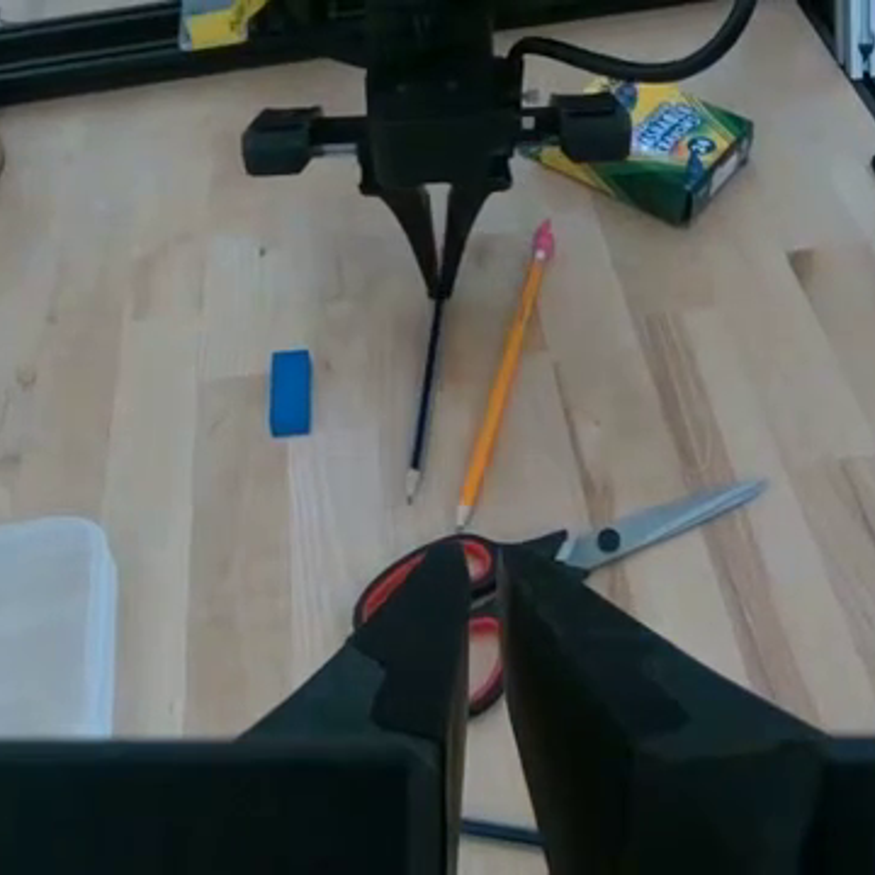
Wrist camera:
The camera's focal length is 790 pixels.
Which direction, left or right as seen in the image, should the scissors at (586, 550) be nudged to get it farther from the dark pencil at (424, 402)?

right

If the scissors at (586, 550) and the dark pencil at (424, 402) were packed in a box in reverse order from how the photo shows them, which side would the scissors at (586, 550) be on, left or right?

left

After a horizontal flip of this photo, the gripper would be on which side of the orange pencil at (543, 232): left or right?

right

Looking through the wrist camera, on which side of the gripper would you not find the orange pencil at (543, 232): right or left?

left

